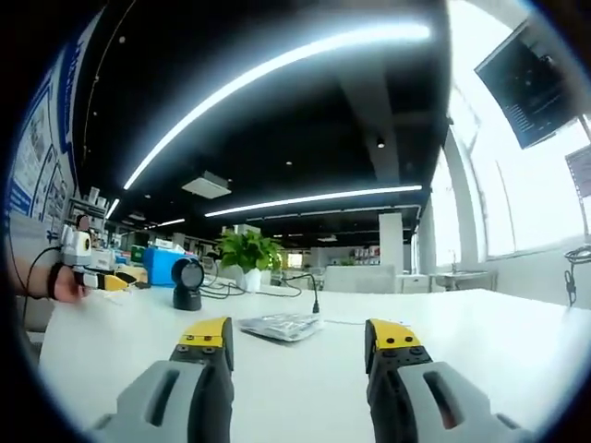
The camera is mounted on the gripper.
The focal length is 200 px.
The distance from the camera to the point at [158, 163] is 307 cm.
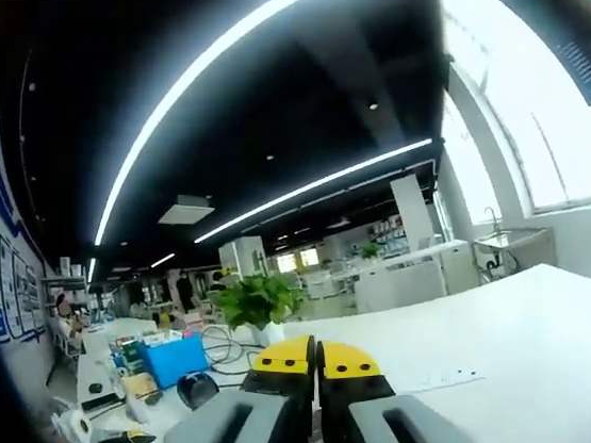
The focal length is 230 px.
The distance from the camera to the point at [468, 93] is 149 cm.
